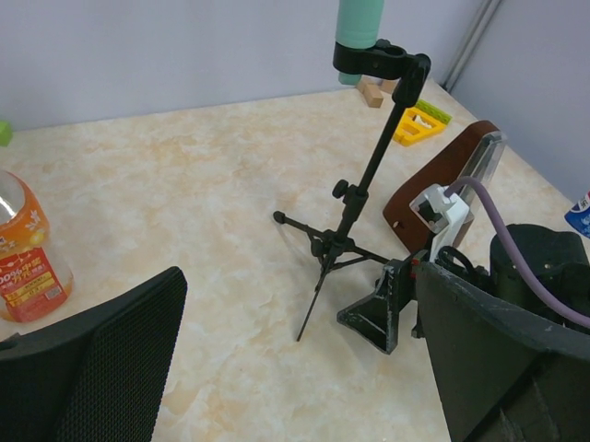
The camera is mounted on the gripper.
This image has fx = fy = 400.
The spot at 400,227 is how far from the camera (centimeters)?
It's 59.8 cm away.
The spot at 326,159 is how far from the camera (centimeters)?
It's 68.9 cm away.
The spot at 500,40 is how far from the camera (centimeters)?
It's 86.5 cm away.
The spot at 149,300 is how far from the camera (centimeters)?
It's 10.7 cm away.
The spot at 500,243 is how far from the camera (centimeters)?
It's 32.9 cm away.
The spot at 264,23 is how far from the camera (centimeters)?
It's 65.0 cm away.
